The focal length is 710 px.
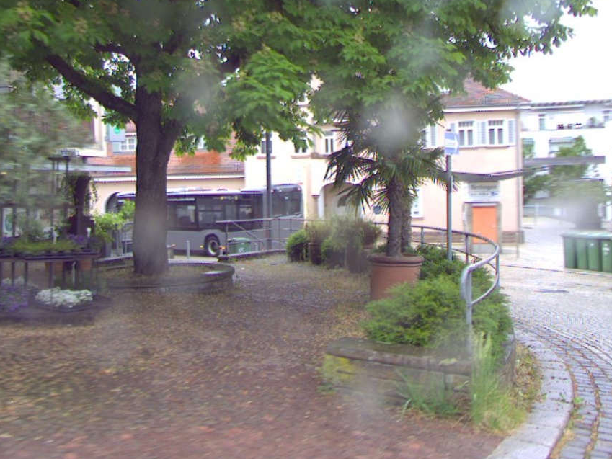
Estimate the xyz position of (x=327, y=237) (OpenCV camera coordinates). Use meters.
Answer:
(0.42, 0.16, 15.29)

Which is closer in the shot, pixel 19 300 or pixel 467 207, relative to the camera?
pixel 19 300

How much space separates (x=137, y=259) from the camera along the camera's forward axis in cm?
1067

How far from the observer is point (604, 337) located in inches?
377

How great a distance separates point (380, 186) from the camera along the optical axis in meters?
11.6

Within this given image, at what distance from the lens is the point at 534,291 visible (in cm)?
1525

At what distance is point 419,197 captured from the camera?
40161 mm

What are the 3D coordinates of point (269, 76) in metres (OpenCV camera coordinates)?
(-0.34, -1.32, 6.28)

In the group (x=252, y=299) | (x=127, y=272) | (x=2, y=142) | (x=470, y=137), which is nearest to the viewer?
(x=2, y=142)

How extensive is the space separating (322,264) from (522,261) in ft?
36.5

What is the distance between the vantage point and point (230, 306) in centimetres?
850

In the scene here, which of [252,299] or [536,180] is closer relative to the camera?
[252,299]

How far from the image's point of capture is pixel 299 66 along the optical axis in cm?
695

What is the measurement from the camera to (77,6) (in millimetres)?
6841

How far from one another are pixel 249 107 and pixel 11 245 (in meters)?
3.02

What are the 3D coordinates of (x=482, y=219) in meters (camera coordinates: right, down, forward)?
(7.08, -0.41, 29.88)

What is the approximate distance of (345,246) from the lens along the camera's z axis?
1424 centimetres

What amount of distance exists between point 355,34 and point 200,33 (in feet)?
5.01

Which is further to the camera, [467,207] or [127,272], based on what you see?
[467,207]

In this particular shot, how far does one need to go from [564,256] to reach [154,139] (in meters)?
16.4

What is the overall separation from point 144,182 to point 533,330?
5827 millimetres

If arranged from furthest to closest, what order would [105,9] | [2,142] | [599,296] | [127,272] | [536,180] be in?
[536,180], [599,296], [127,272], [105,9], [2,142]

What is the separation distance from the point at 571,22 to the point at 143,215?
6.30 meters
